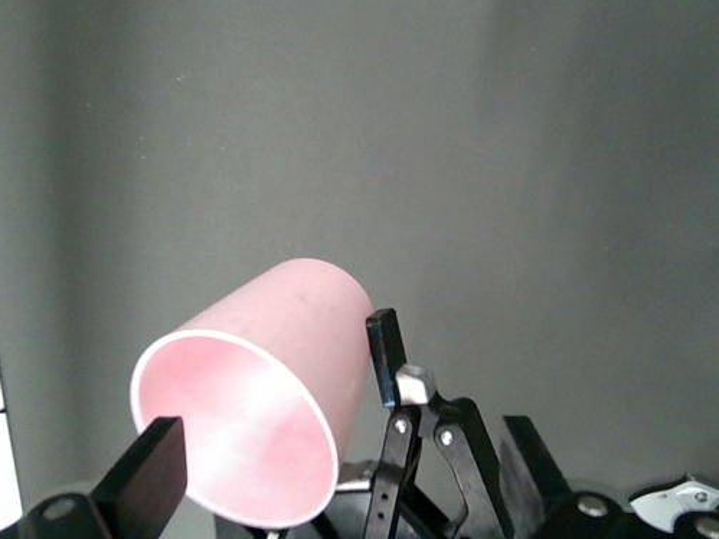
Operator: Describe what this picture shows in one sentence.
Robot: A pink cup is tilted with its open end towards the camera, among black gripper parts against a plain grey surface.
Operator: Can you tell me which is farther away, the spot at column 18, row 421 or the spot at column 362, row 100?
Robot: The spot at column 18, row 421
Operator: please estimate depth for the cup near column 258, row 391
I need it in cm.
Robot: About 24.2 cm
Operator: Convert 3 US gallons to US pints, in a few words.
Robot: 24 US pints
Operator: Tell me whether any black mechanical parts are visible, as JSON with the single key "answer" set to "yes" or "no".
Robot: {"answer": "yes"}
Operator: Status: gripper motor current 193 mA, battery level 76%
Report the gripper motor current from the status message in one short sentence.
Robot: The gripper motor current is 193 mA.
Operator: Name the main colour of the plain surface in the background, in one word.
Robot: Grey
